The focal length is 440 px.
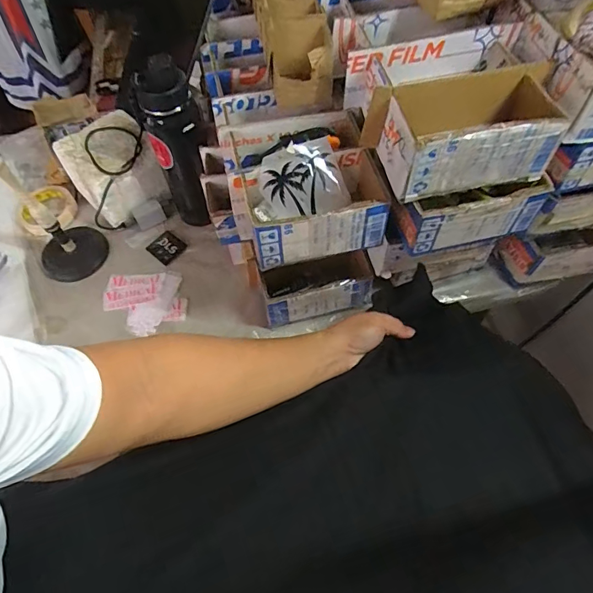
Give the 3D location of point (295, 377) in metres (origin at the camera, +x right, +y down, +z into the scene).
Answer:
(-0.001, 0.084, 0.455)

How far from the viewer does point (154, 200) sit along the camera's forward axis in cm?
76.9

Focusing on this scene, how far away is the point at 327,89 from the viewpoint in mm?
536

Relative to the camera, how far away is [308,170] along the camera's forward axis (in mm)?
503

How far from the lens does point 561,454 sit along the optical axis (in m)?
0.41

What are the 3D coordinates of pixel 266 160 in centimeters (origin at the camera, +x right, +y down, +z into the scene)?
(-3.4, -15.6, 50.3)

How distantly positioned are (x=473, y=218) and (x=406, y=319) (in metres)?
0.14

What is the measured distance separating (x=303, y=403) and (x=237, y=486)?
0.348 feet

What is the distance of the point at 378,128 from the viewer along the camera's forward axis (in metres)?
0.47

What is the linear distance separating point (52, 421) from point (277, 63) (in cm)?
49.6

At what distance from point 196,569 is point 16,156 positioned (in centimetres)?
88.3

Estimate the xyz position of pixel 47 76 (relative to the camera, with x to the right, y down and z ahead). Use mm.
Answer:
(-753, -663, 1327)

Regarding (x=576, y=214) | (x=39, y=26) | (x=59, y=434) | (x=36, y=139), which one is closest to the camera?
(x=59, y=434)

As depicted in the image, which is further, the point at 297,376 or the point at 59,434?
the point at 297,376

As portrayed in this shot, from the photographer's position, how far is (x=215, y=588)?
39.8 cm

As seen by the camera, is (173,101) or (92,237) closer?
(173,101)

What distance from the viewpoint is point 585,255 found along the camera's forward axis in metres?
0.63

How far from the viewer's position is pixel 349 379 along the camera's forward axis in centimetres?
48.9

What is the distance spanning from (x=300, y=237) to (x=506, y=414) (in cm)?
28.0

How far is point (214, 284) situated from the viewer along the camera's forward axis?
731 mm

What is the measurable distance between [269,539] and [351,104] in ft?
1.61

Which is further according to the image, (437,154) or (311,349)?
(311,349)

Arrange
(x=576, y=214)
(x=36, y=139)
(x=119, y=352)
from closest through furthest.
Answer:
(x=119, y=352) → (x=576, y=214) → (x=36, y=139)
